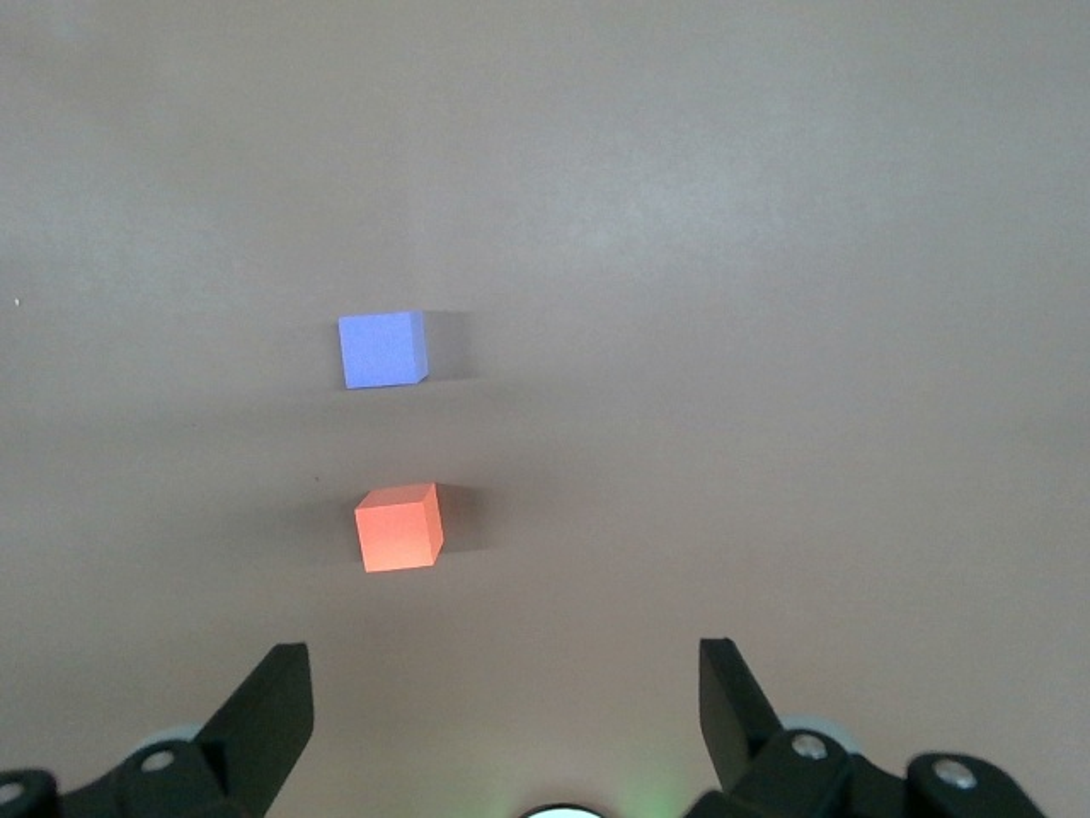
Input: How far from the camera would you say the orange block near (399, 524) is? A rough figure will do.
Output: 58 centimeters.
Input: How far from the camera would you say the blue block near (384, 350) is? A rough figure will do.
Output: 55 centimeters.
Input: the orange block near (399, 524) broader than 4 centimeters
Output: Yes.
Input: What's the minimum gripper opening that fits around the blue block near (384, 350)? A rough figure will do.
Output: 7 centimeters.
